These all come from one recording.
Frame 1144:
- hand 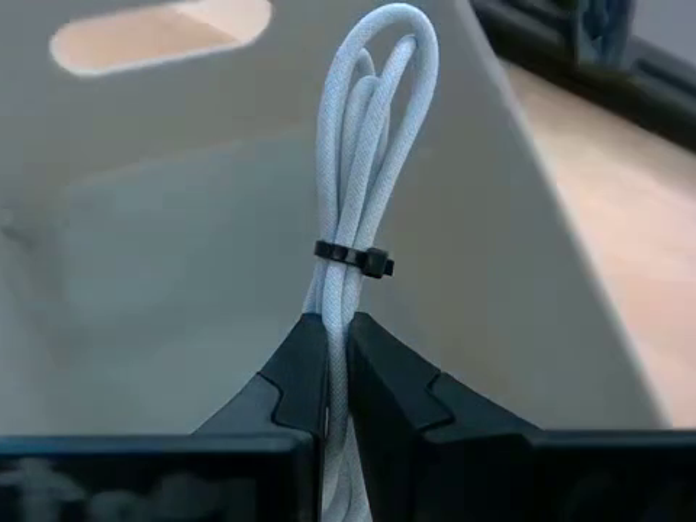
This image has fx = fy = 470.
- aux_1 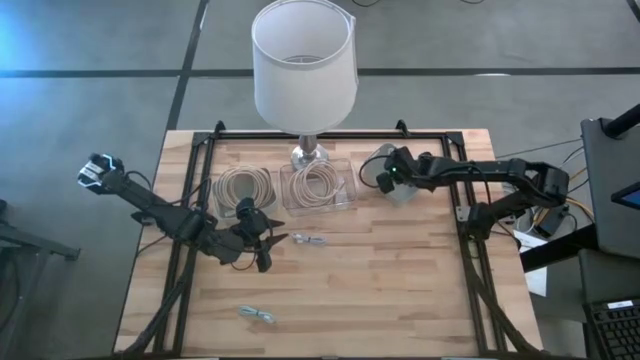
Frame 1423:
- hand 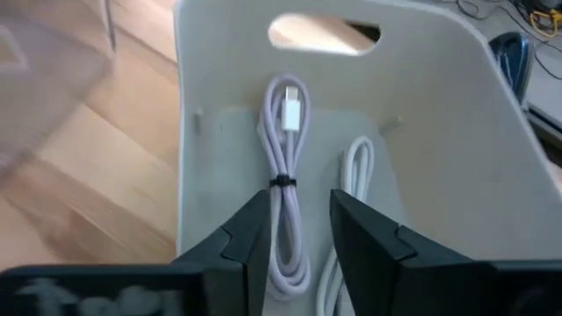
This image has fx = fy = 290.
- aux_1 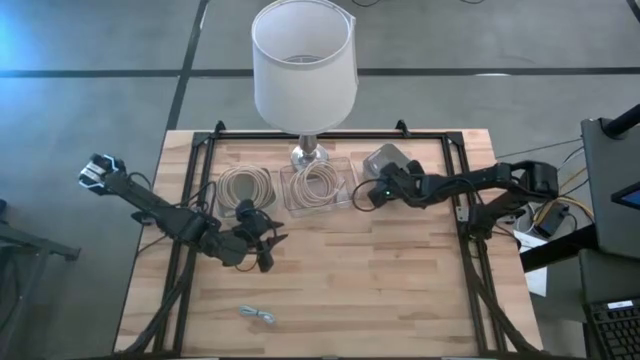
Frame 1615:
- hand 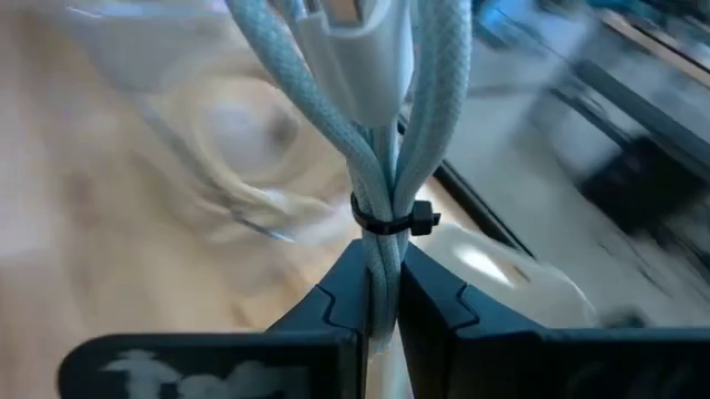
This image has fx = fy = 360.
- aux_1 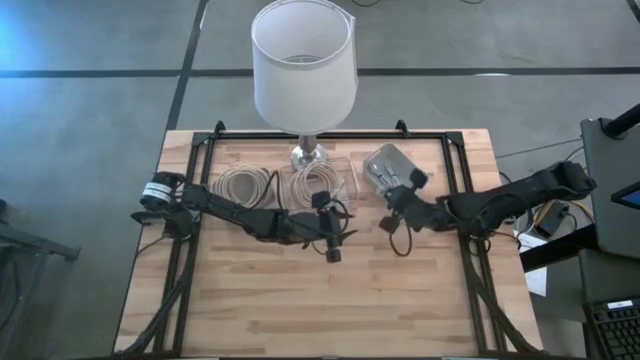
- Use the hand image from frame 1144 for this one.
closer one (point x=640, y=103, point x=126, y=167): point x=126, y=167
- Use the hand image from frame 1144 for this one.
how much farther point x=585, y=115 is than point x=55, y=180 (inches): 2.8
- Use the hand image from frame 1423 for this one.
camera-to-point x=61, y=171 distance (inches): 5.6
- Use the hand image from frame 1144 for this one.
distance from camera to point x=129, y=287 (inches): 6.2
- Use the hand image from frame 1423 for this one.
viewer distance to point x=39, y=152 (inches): 5.6
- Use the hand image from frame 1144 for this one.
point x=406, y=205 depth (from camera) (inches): 7.4
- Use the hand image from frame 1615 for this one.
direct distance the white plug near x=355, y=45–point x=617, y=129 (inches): 120.5
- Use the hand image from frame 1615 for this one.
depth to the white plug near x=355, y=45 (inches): 2.5
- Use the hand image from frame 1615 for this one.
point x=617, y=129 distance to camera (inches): 97.4
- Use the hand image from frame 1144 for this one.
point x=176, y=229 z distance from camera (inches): 6.6
